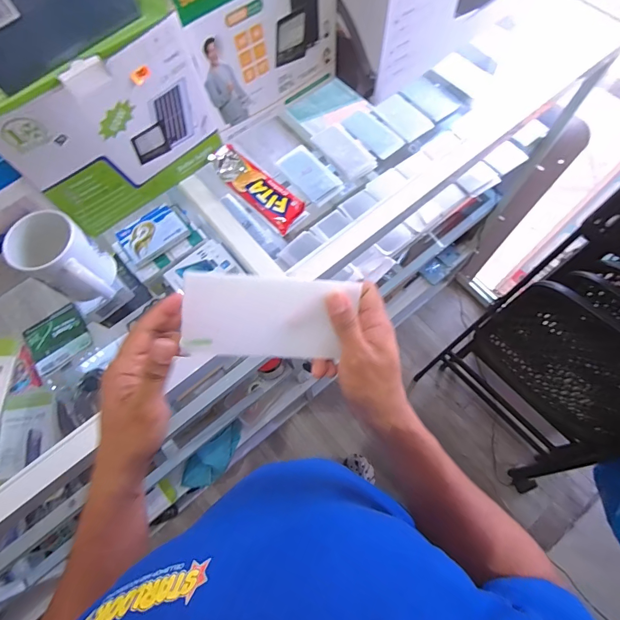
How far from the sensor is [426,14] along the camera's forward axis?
52.8 centimetres

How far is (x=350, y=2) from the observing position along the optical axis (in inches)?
19.83

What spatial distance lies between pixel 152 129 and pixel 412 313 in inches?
50.02

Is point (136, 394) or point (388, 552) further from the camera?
point (136, 394)

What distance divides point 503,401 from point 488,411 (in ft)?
0.216

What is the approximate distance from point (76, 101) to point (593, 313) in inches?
39.37

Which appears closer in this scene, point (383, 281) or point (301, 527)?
point (301, 527)

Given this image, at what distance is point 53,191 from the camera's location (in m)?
0.435

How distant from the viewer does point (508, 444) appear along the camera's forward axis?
1.325 metres

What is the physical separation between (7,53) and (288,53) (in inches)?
13.55

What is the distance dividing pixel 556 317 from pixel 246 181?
2.645 feet

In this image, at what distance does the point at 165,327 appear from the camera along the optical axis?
1.113 feet

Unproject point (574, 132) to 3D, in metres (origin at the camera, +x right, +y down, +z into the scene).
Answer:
(0.618, -0.414, 0.852)

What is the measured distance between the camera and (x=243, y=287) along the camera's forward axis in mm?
330

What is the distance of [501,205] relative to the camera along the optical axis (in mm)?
1104

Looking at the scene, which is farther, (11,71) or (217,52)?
(217,52)

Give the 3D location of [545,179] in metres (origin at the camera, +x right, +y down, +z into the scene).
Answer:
(0.635, -0.353, 0.982)

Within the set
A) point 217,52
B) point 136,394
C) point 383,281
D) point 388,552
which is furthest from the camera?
point 383,281

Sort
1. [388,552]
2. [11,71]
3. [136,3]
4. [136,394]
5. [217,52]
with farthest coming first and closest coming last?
[217,52], [136,3], [11,71], [136,394], [388,552]

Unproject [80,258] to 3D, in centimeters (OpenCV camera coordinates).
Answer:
(-27.3, -6.2, 43.4)

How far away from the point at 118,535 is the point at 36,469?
15.9cm

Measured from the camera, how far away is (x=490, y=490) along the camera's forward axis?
1.279 m

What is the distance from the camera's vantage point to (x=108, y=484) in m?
0.312
